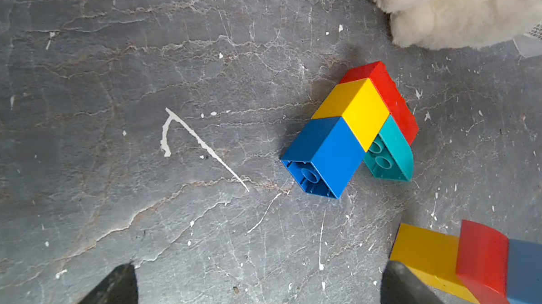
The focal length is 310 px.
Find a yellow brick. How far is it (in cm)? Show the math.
Pixel: (355, 102)
Endpoints: (330, 92), (382, 125)
Span in pixels = sqrt((382 - 330)^2 + (125 - 92)^2) = 62 px
Real span ≈ 4.2 cm
Distance from the camera = focal length * real span / span in pixels = 310 * 4.2 / 62 = 21.0 cm
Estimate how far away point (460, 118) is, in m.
0.34
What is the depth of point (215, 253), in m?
0.18
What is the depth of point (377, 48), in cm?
27.2
